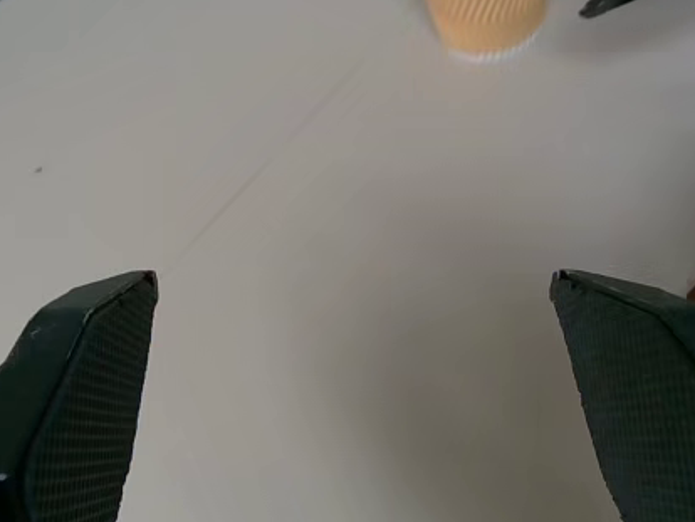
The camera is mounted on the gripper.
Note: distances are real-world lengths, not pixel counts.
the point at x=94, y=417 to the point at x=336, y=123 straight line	293 millimetres
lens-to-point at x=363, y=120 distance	347 millimetres
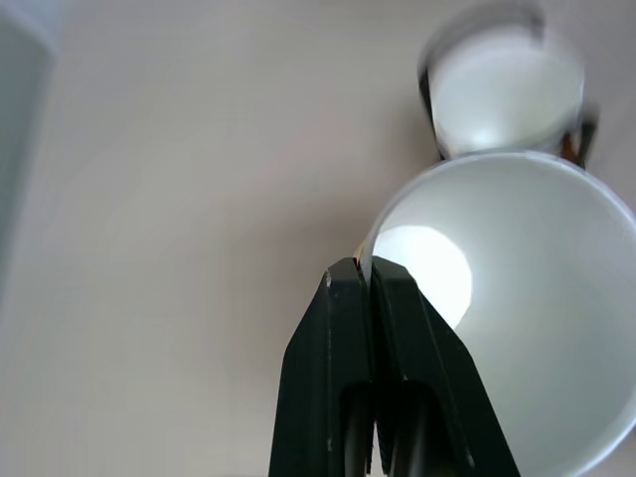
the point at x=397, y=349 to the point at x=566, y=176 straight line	57 millimetres
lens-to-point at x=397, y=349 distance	63 millimetres
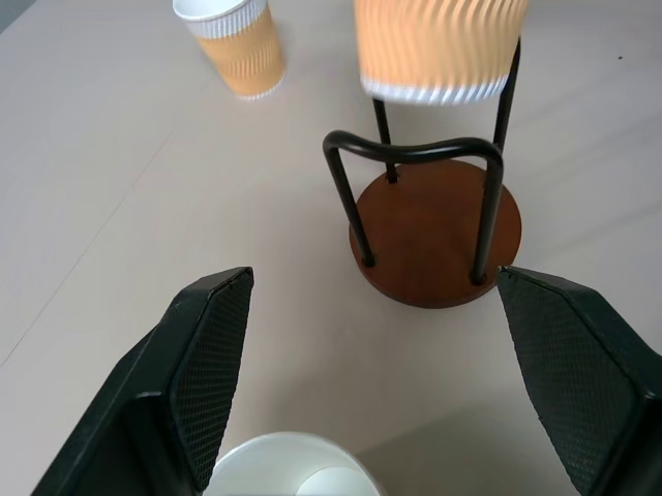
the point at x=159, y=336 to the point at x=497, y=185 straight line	136 millimetres
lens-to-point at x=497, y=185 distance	159 millimetres
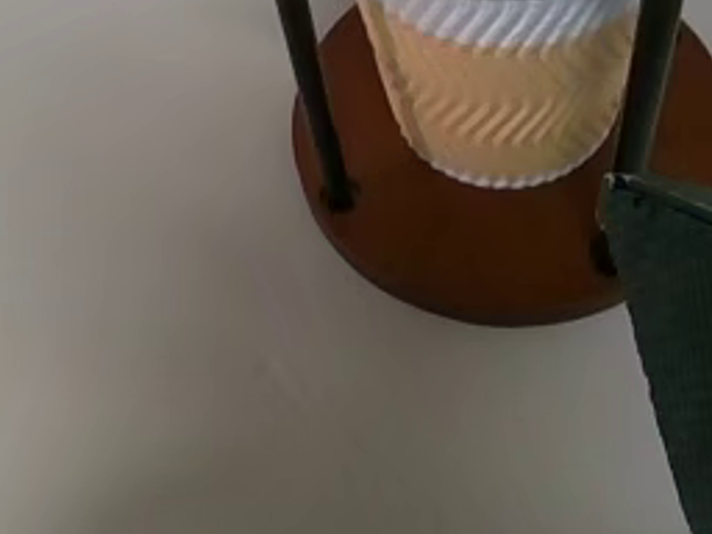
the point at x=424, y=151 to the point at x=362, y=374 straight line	52 millimetres
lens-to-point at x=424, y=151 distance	253 millimetres
